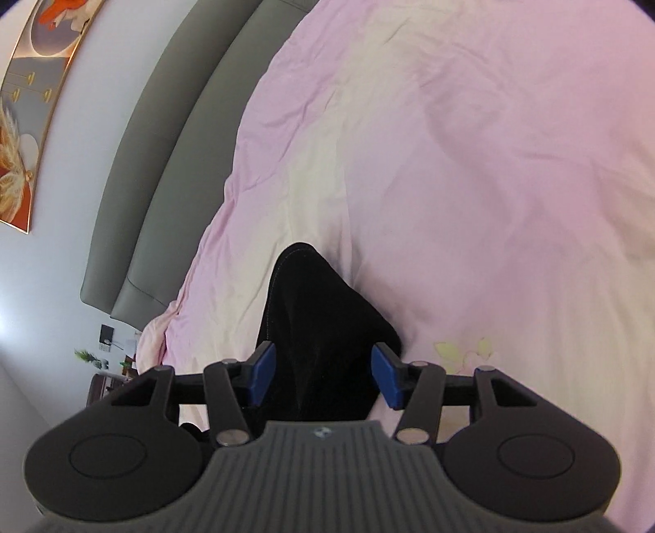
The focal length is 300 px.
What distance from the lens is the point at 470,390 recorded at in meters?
0.08

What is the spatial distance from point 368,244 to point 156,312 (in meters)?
1.32

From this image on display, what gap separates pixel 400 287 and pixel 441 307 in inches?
1.53

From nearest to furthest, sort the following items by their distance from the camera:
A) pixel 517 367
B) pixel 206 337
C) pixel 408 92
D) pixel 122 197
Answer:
pixel 517 367 < pixel 408 92 < pixel 206 337 < pixel 122 197

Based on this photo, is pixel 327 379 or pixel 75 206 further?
pixel 75 206

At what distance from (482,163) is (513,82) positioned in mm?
97

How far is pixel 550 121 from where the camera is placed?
0.543ft

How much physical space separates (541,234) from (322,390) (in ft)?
0.58

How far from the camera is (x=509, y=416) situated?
0.197 ft

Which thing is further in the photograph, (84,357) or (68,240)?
(84,357)

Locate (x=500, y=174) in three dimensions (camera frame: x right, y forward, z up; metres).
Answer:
(0.132, 0.191, 0.078)

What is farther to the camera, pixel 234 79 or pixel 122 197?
pixel 122 197

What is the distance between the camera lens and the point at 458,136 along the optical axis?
219mm

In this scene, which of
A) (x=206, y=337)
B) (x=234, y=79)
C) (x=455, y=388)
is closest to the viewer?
(x=455, y=388)

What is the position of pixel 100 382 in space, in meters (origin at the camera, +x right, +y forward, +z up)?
(-1.630, 1.702, -0.747)

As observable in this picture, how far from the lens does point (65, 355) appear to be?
161.0 centimetres

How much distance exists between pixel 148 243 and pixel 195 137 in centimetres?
48.8

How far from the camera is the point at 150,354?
0.96 m

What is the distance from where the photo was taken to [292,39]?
593 mm

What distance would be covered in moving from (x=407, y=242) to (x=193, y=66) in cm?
104.4

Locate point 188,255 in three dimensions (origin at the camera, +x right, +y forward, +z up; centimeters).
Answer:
(-53.0, 112.3, 9.6)

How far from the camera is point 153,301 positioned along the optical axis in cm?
125.2

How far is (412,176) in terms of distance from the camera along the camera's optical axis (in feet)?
0.81
